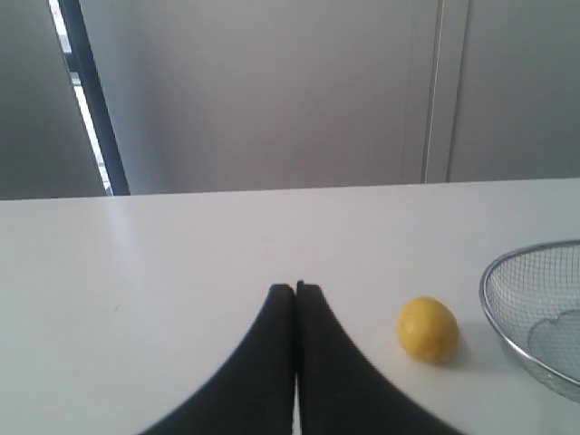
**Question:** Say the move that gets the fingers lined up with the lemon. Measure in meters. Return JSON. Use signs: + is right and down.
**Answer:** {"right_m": 0.123, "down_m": 0.180}

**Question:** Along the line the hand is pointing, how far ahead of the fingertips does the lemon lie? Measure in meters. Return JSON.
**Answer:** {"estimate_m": 0.234}

